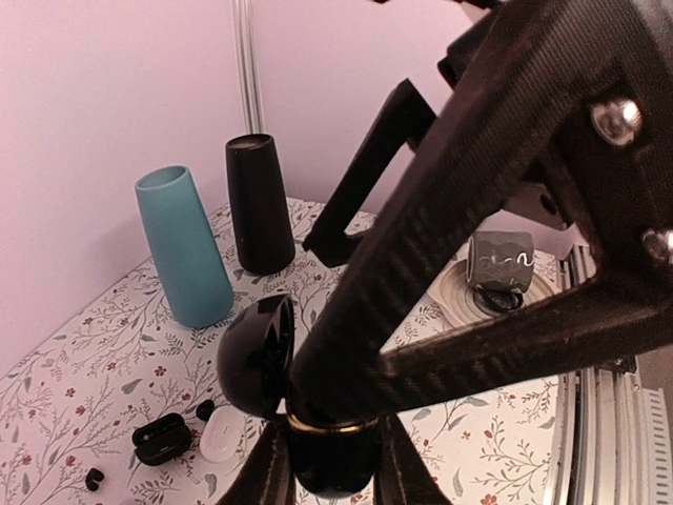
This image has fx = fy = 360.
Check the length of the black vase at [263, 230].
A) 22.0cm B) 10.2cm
A) 22.0cm
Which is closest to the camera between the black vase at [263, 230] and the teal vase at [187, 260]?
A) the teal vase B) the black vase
A) the teal vase
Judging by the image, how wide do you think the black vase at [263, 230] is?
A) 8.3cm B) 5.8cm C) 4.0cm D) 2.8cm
A) 8.3cm
